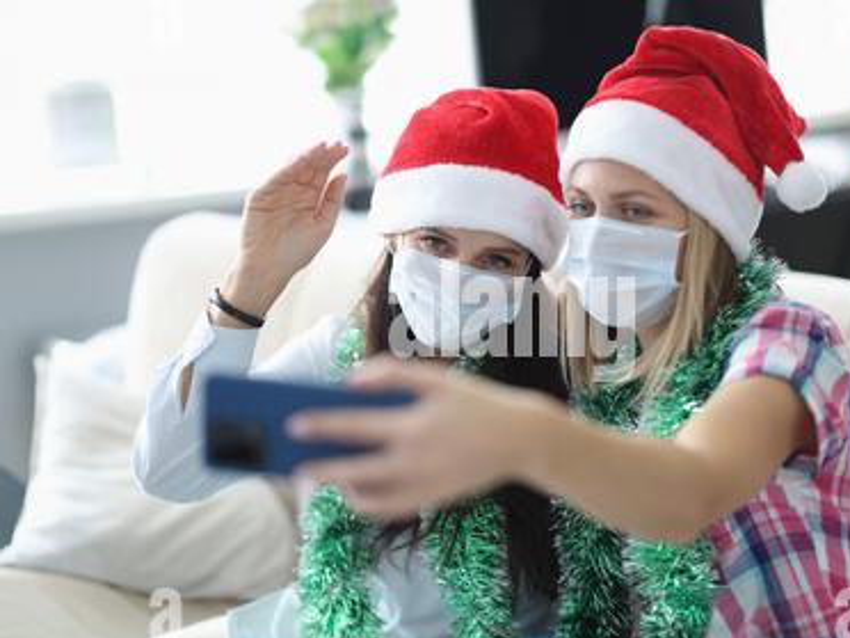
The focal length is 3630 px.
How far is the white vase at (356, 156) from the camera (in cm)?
746.2
